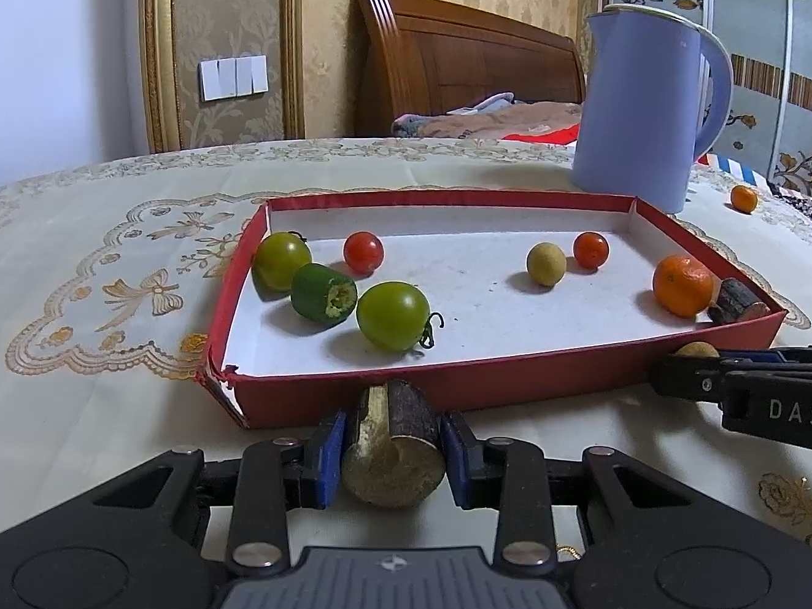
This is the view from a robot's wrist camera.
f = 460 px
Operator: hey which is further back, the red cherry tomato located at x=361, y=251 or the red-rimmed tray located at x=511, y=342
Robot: I think the red cherry tomato.
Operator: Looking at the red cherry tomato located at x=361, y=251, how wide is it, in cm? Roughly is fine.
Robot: I'd put it at 3 cm.
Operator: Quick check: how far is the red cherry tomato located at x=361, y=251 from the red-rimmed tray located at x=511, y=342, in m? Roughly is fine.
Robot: Approximately 0.11 m.
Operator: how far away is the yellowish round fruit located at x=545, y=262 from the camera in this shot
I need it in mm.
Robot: I'd say 274 mm.
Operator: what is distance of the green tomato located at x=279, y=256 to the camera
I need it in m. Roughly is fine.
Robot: Roughly 0.26 m from the viewpoint.
